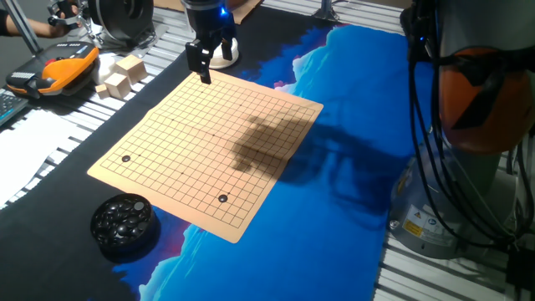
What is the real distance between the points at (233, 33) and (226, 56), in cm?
5.5
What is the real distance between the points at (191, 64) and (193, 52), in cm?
3.2
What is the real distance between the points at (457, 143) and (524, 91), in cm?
10.0
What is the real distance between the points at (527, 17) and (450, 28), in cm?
8.0
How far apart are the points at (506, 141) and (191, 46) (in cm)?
53.7
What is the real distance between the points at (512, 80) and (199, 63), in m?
0.517
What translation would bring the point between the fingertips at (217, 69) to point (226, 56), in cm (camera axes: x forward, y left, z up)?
2.1, -1.6, 3.4
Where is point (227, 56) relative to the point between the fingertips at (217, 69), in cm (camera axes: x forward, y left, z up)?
1.8, -2.0, 3.4
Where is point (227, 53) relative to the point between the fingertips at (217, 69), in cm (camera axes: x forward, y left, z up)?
1.3, -2.0, 3.8
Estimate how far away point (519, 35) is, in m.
0.443
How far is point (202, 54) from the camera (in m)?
0.764
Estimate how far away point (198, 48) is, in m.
0.723
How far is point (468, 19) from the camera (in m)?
0.462
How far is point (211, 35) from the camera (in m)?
0.753
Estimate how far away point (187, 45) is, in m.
0.725
